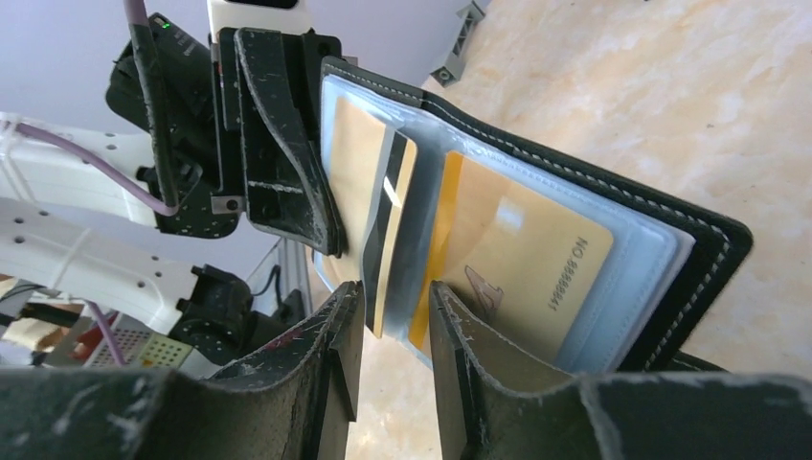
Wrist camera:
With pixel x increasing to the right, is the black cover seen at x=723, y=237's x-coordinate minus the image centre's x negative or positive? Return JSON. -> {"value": "positive"}
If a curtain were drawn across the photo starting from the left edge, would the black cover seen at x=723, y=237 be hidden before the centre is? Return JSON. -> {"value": "no"}
